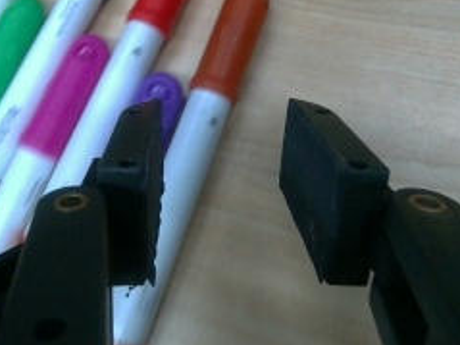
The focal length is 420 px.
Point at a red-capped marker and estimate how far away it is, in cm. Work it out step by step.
Pixel: (156, 12)
Opposite edges: (113, 54), (147, 71)
Size in the image = √((147 − 113)² + (71 − 54)²) = 38 px
Actual size ≈ 1.3 cm
Distance from the camera = focal length × actual size / size in the image = 420 × 1.3 / 38 = 14.4 cm
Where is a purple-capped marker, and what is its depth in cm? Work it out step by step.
Pixel: (43, 141)
Opposite edges: (19, 150), (53, 167)
Size in the image = √((53 − 19)² + (167 − 150)²) = 38 px
Actual size ≈ 1.3 cm
Distance from the camera = focal length × actual size / size in the image = 420 × 1.3 / 38 = 14.4 cm
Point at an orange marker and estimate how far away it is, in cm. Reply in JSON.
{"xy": [241, 20], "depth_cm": 14.1}
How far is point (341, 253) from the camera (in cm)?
7.9
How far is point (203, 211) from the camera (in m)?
0.14
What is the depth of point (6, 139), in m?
0.15
